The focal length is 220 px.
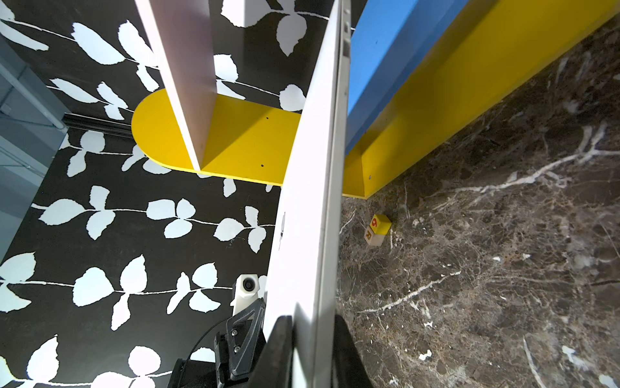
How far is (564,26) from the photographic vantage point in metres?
0.218

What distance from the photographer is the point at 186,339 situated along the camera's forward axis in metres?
0.661

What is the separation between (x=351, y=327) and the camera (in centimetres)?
55.0

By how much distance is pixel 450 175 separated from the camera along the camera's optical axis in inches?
13.05

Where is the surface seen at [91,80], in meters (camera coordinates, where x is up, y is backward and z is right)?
(0.326, -0.640, -0.635)

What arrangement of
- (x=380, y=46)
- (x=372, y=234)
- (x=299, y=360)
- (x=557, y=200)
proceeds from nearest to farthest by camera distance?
(x=299, y=360) < (x=557, y=200) < (x=380, y=46) < (x=372, y=234)

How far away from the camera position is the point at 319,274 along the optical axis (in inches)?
2.79

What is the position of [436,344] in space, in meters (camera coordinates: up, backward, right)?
(-0.198, -0.319, 0.190)

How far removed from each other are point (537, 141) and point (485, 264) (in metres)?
0.140

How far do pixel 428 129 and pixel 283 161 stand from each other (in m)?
0.300

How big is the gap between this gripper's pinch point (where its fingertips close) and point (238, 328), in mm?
238

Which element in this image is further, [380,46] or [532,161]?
[380,46]

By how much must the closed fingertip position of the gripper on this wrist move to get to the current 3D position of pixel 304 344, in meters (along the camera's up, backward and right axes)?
(0.008, 0.027, -0.001)

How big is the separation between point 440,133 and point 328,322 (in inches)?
14.82

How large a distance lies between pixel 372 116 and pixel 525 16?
192 millimetres

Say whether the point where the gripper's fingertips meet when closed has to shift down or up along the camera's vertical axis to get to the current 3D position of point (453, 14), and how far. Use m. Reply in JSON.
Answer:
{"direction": "up", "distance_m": 0.205}

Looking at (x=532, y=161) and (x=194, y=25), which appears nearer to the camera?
(x=532, y=161)

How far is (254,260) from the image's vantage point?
0.791 meters

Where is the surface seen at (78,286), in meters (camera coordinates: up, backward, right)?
(-0.238, -0.633, -0.667)

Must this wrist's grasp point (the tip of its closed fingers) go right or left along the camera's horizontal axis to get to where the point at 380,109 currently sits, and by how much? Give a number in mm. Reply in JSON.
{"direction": "right", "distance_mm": 99}

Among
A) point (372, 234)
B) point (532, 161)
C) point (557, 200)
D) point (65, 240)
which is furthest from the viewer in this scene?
point (65, 240)

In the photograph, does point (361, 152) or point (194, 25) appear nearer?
point (194, 25)

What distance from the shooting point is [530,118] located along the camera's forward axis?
243 millimetres

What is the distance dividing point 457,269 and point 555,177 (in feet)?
0.480

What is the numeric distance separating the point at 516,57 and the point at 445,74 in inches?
4.09

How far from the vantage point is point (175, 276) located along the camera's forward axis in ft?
2.321

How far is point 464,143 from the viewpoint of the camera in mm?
316
